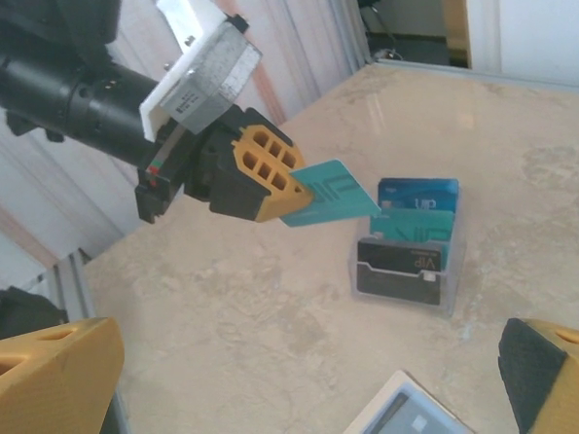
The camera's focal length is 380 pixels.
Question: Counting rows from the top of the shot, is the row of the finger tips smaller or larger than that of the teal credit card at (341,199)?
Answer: larger

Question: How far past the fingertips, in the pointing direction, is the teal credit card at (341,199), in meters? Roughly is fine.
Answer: 0.15 m

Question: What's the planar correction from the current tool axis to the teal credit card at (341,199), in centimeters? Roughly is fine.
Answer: right 2 cm, down 4 cm

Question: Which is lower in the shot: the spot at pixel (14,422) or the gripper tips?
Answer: the spot at pixel (14,422)

